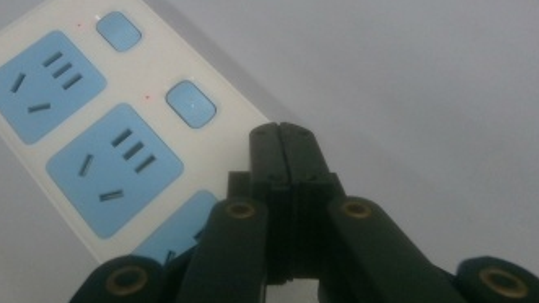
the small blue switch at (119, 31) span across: 1.2 cm
